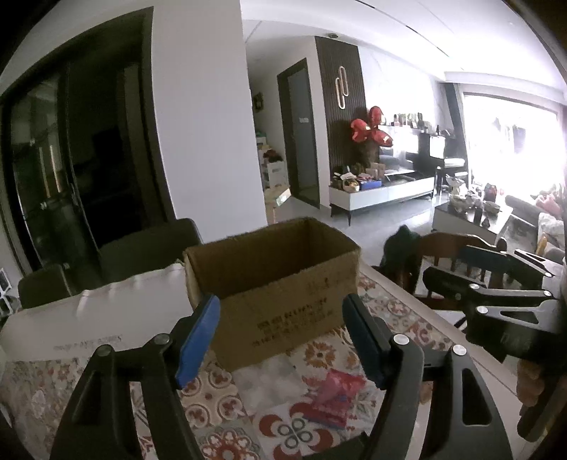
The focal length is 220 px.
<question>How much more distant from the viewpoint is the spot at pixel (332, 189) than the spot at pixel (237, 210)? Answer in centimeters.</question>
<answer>About 102.1 centimetres</answer>
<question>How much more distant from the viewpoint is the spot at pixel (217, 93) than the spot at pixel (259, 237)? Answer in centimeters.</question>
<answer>About 68.2 centimetres</answer>
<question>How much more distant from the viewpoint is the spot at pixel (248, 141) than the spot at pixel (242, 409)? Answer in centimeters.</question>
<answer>About 103.6 centimetres</answer>
